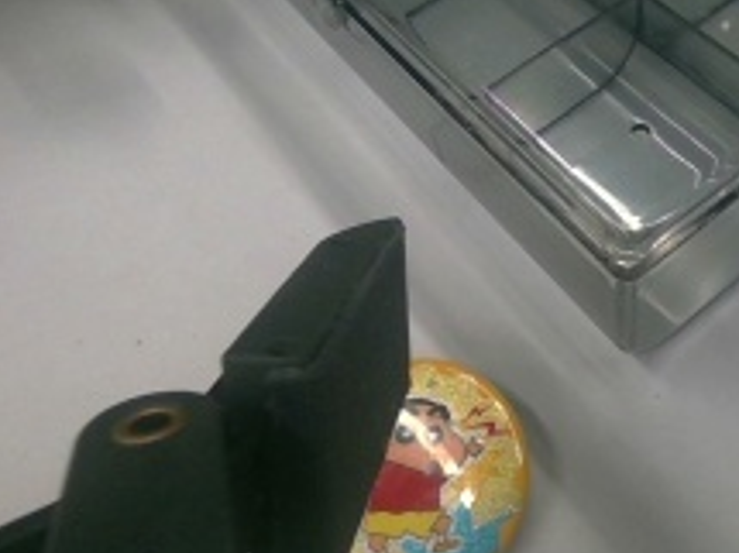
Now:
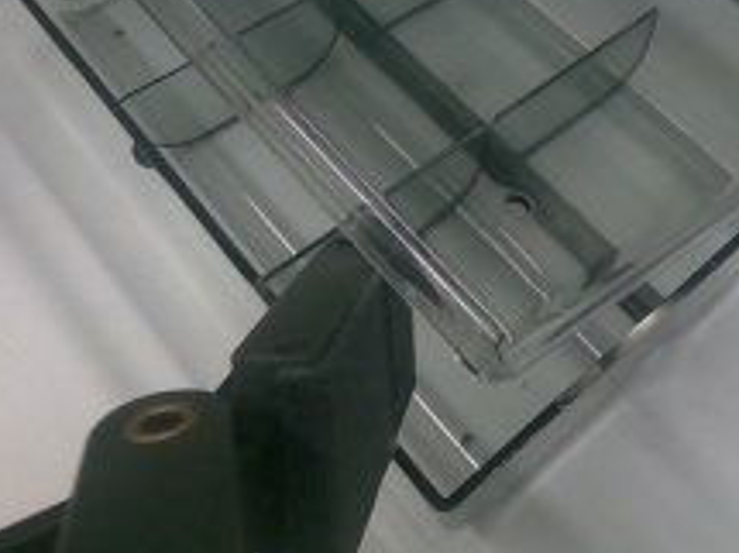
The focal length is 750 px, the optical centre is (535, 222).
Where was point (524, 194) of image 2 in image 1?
[681, 64]
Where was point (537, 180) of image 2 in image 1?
[692, 55]
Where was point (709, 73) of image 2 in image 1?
out of view
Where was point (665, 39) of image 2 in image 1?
out of view
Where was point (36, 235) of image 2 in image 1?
[238, 122]
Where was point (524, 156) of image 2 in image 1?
[677, 35]
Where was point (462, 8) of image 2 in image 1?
out of view
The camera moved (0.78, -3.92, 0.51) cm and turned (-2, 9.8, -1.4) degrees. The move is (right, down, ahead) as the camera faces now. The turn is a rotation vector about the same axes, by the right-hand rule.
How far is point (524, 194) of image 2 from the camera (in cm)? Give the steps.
Same point in image 1: (681, 64)
Lens distortion: small
Without the rotation = (681, 64) rotated by (2, -9.8, 1.4) degrees = (556, 42)
Shift in y = 42 - 194 = -152 px
Pixels from centre = 42 - 222 = -180 px
Depth = (focal length · move down - pixels from centre · move ahead) / shift = (750 · (-3.92) - (-180) · 0.51) / (-152) = (-2940 - (-91.8)) / (-152) = -2848.2 / (-152) = 18.7 cm
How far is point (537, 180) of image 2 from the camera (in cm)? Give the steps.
Same point in image 1: (692, 55)
Lens distortion: small
Without the rotation = (692, 55) rotated by (2, -9.8, 1.4) degrees = (567, 33)
Shift in y = 33 - 180 = -147 px
Pixels from centre = 33 - 222 = -189 px
Depth = (focal length · move down - pixels from centre · move ahead) / shift = (750 · (-3.92) - (-189) · 0.51) / (-147) = (-2940 - (-96.39)) / (-147) = -2843.61 / (-147) = 19.3 cm
